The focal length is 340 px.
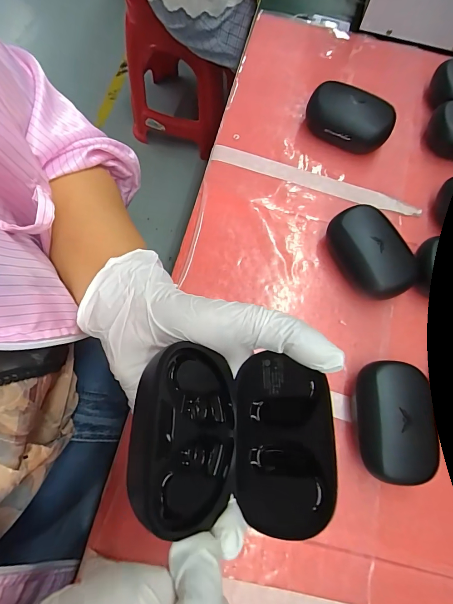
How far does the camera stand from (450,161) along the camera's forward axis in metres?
0.35

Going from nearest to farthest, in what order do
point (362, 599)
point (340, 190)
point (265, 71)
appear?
point (362, 599)
point (340, 190)
point (265, 71)

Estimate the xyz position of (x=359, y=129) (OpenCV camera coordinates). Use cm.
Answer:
(12.9, -16.8, 33.1)

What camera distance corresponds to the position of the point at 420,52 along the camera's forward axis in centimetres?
40.5

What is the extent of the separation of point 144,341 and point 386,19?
472mm

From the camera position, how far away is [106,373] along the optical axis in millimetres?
324

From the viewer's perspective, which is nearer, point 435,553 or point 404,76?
point 435,553

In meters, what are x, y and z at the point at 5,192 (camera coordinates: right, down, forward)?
(-0.129, -0.064, 0.199)

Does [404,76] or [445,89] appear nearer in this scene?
[445,89]

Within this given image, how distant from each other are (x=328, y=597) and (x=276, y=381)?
17.5cm

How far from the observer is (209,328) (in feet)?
0.58

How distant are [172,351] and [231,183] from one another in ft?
0.75

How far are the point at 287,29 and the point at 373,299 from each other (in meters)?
0.35

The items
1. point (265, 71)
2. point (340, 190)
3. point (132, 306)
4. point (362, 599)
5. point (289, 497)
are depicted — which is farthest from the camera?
point (265, 71)

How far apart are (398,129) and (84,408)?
0.42 metres

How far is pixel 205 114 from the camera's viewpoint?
107.9 centimetres

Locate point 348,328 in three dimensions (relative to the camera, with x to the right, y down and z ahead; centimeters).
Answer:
(10.7, 2.3, 29.8)

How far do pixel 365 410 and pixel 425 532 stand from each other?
102 millimetres

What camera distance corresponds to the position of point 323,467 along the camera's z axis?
0.526ft

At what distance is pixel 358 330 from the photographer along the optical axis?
298 mm

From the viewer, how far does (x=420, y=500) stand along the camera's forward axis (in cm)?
26.0

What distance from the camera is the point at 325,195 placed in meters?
0.34

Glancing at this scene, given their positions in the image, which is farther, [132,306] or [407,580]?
[407,580]
